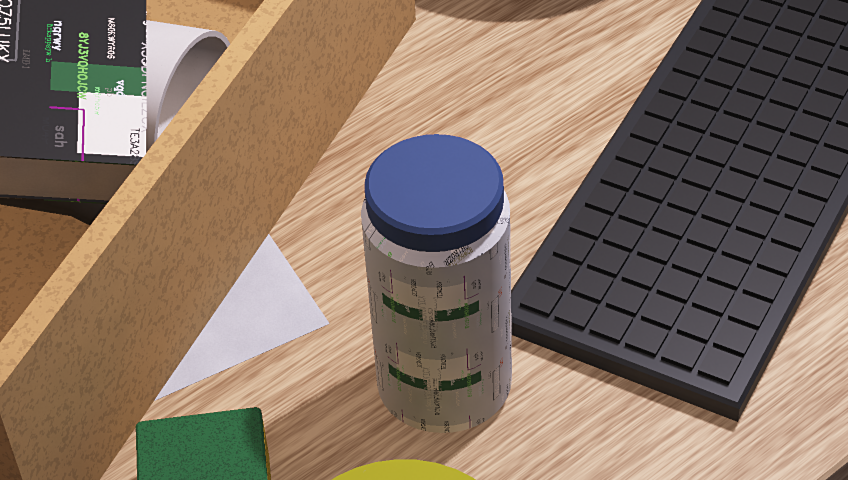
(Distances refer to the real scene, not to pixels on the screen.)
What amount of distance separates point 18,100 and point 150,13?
0.223 meters

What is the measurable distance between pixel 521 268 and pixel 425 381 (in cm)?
12.6

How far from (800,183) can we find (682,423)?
16.1 centimetres

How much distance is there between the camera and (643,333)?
932mm

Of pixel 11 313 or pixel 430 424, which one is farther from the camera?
pixel 11 313

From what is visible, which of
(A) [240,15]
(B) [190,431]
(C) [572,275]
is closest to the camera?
(B) [190,431]

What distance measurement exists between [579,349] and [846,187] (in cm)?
17.6

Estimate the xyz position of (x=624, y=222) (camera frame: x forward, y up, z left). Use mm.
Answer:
(981, 9, -103)

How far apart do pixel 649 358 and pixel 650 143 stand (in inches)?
5.78

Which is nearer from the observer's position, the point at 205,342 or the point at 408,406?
the point at 408,406

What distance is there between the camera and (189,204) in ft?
2.984

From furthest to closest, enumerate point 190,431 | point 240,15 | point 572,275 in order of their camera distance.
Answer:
point 240,15 → point 572,275 → point 190,431

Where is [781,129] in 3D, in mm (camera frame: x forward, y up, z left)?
(1023, 59, -191)

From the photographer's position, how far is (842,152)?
1.013 meters

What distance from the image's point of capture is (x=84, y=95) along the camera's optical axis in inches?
36.51

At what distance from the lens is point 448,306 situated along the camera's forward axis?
842 mm

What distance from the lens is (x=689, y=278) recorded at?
954 millimetres

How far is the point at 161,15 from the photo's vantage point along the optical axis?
1.125 m

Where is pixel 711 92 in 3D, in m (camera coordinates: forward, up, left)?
(1.043, 0.080, -0.157)

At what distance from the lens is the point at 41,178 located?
36.01 inches

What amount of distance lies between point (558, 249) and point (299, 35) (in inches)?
6.71

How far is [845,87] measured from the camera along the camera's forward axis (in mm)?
1041
